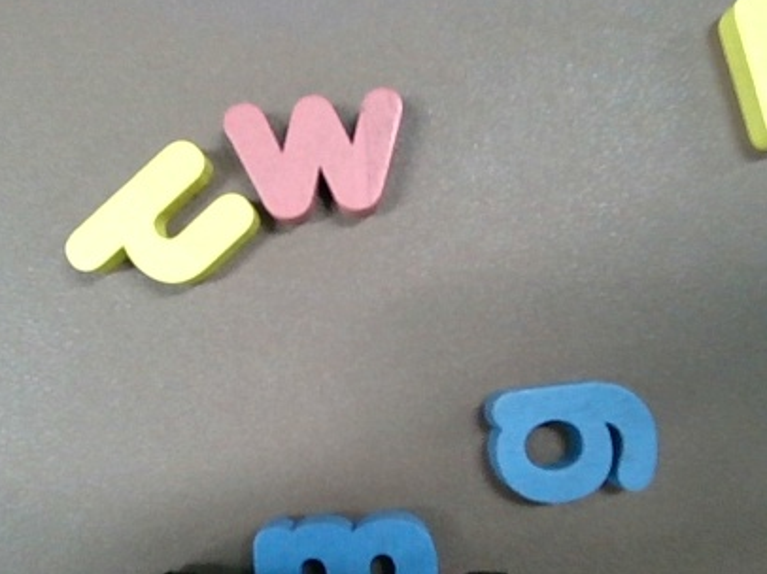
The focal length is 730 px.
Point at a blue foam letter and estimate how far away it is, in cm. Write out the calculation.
Pixel: (609, 420)
Opposite edges: (488, 450), (657, 434)
Span in pixels = √((657 − 488)² + (450 − 434)²) = 170 px
Actual span ≈ 3.4 cm
Depth = focal length × actual span / span in pixels = 730 × 3.4 / 170 = 14.6 cm
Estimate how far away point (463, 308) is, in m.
0.154
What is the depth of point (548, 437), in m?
0.153
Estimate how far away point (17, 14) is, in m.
0.152
